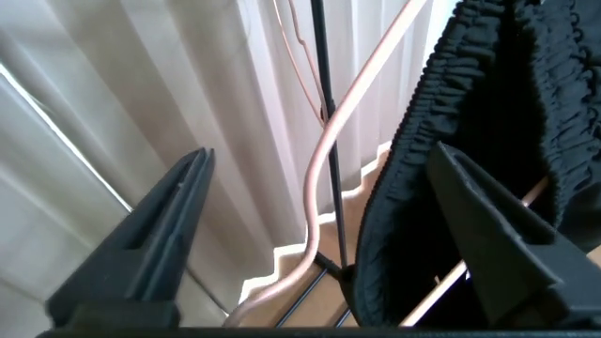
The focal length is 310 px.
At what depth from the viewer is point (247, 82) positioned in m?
0.714

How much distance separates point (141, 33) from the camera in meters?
0.533

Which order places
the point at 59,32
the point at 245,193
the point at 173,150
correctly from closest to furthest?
the point at 59,32 → the point at 173,150 → the point at 245,193

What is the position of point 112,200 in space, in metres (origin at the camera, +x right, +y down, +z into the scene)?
(-0.377, 0.070, 0.620)

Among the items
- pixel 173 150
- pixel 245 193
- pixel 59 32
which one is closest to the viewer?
pixel 59 32

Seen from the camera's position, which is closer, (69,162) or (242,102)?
(69,162)

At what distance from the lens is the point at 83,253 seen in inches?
24.55

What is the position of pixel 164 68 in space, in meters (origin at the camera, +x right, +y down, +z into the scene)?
(-0.254, -0.188, 0.584)

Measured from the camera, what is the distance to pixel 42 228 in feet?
1.798

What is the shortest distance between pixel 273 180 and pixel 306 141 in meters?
0.158

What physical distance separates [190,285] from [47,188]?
497mm

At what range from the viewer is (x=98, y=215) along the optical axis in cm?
61.2

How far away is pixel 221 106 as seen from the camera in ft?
2.294

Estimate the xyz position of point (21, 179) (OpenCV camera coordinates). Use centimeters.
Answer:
(-45.4, 2.3, 49.8)

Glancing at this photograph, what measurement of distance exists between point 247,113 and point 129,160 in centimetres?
28.4

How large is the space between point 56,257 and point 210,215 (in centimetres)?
33.9

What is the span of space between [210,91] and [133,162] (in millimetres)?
218

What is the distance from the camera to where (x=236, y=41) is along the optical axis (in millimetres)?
651

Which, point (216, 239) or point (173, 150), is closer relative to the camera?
point (173, 150)

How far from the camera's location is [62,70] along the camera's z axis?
1.567 ft

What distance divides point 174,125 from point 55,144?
206 millimetres

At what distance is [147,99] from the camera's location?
1.938 feet

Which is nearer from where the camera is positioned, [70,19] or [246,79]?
[70,19]
